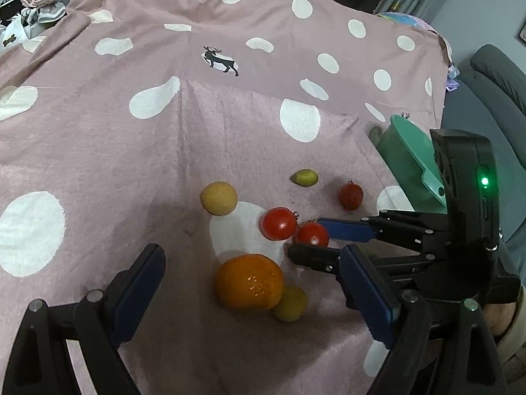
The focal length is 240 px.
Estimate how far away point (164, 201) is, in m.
0.15
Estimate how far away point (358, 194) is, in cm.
25.1
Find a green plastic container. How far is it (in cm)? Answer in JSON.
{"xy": [406, 157], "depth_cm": 27.6}
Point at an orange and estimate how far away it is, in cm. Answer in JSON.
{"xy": [249, 281], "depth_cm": 12.7}
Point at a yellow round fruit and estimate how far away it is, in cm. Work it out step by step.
Pixel: (219, 198)
Edge pixels: (206, 185), (232, 211)
Apparent size = sqrt((232 - 206)**2 + (211 - 185)**2) = 37 px
Physical size ~ 2.9 cm
Distance = focal length * physical size / apparent size = 240 * 2.9 / 37 = 18.8 cm
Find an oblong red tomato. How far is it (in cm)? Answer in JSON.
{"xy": [350, 196], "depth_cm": 25.1}
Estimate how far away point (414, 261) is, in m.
0.12
